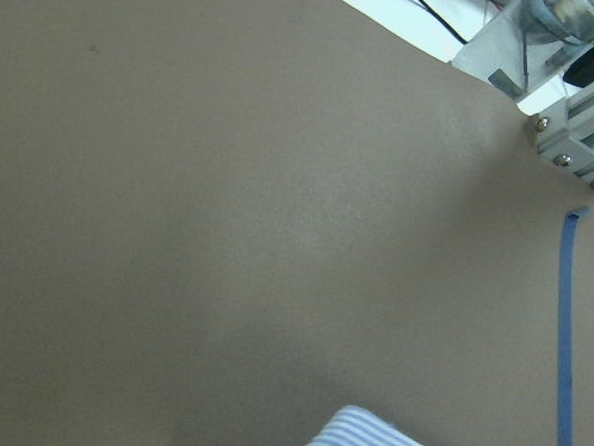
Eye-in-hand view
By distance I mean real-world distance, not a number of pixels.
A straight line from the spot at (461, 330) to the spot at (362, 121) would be 12 cm long.
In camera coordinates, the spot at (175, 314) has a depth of 21 cm.
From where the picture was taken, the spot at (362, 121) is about 30 cm away.
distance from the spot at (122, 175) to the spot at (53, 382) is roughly 8 cm
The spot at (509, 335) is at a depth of 29 cm.
